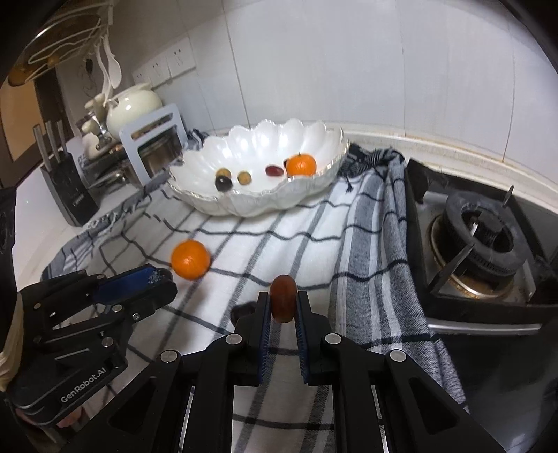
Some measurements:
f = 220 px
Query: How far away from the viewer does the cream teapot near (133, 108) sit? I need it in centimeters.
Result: ~34.0 centimeters
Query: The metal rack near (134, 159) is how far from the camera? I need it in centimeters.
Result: ~36.0 centimeters
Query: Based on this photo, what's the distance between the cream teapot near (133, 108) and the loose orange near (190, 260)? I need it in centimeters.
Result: ~43.4 centimeters
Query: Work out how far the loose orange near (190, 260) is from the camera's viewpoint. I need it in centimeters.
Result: ~21.0 centimeters
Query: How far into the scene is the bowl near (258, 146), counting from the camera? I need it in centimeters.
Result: ~40.4 centimeters
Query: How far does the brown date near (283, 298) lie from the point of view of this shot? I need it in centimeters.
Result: ~11.8 centimeters
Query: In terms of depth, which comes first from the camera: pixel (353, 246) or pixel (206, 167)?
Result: pixel (353, 246)
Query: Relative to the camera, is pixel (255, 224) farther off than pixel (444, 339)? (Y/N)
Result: Y
